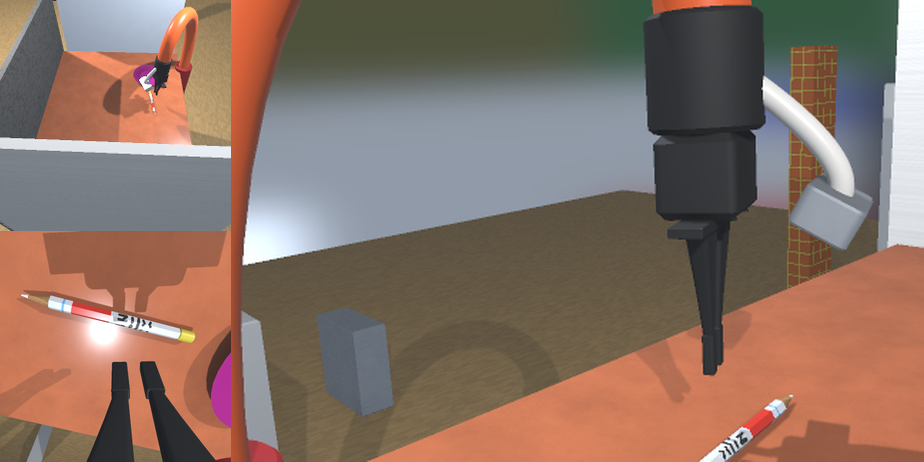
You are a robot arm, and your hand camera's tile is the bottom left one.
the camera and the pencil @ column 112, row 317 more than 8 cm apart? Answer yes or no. yes
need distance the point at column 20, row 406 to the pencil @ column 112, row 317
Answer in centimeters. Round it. 15
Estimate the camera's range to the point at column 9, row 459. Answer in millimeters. 1656
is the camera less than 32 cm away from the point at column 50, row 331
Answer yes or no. yes
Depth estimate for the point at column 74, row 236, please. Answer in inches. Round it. 4
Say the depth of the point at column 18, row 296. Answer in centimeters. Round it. 13
